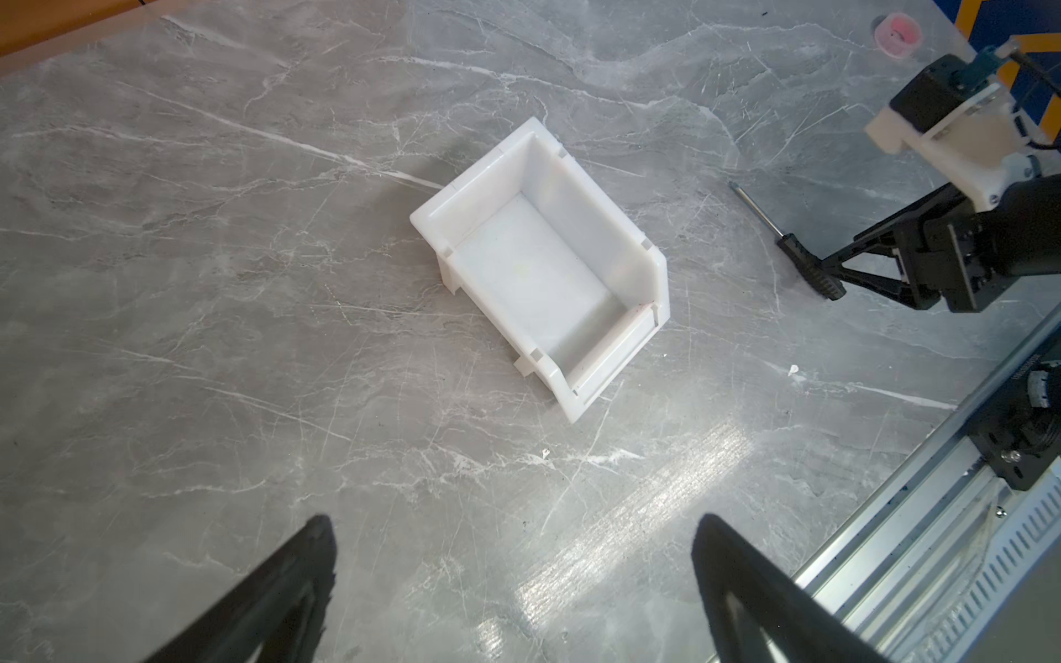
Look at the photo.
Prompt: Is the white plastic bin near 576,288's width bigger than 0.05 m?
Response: yes

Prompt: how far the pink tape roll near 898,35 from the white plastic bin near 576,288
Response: 0.502 m

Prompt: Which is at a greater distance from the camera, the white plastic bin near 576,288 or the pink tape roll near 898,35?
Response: the pink tape roll

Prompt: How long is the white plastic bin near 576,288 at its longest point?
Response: 0.181 m

